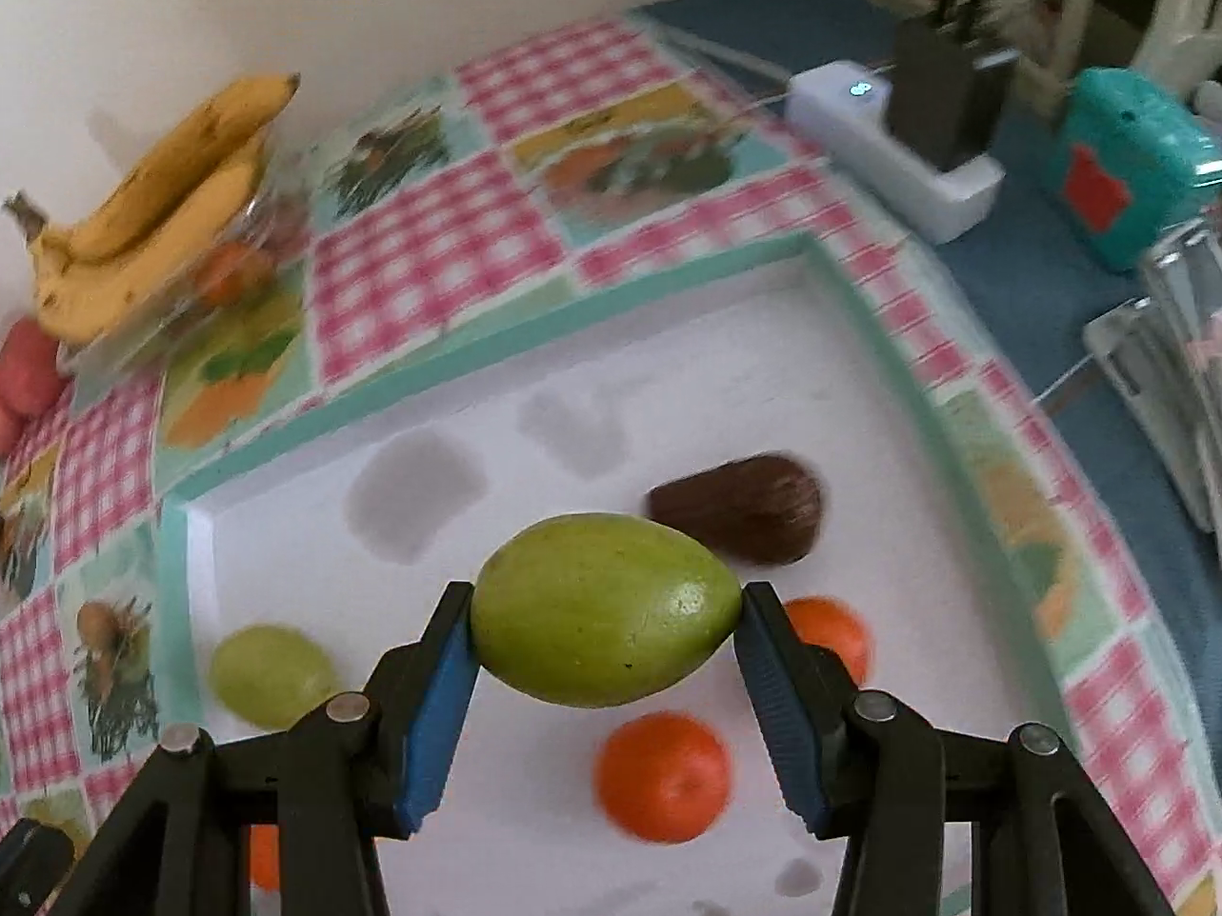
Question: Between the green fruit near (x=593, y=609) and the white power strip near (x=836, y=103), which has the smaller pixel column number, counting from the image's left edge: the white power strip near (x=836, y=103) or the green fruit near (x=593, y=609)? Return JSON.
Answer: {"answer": "the green fruit"}

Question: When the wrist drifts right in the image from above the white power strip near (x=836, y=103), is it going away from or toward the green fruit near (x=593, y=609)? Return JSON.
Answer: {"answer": "away from"}

